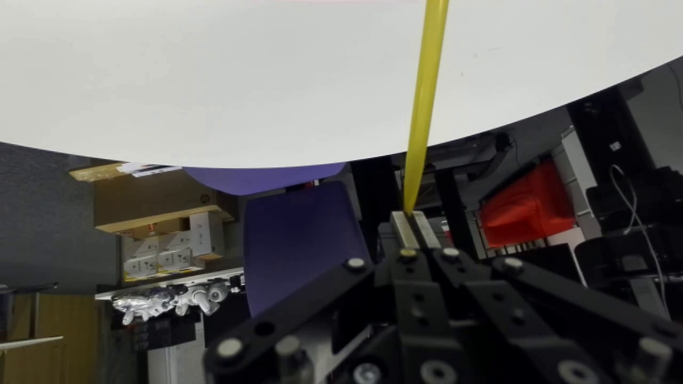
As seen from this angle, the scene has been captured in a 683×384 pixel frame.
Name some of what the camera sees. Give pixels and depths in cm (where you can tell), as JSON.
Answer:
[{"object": "thin yellow stick", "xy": [425, 90]}, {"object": "purple chair", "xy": [304, 234], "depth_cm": 130.1}]

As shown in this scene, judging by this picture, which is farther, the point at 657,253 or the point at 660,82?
the point at 660,82

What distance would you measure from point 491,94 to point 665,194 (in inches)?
49.41

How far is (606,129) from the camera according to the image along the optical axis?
147.8cm

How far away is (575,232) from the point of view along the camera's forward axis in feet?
10.714

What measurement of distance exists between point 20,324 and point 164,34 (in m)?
5.186

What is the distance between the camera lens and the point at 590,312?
0.096m

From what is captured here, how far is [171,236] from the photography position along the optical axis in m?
1.899

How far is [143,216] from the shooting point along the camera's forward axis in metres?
1.799

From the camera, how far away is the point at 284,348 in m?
0.085

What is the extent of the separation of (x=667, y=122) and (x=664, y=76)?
233mm

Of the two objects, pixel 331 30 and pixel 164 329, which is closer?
pixel 331 30

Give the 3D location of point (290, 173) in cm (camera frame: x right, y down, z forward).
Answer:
(-14.4, -5.7, 115.4)

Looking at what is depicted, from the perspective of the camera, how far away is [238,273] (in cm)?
200.6

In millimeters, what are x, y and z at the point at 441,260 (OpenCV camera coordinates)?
(36, 23, 124)

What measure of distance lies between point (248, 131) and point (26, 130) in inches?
9.69

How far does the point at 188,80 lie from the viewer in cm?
38.4

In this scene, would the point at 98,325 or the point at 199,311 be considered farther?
the point at 98,325
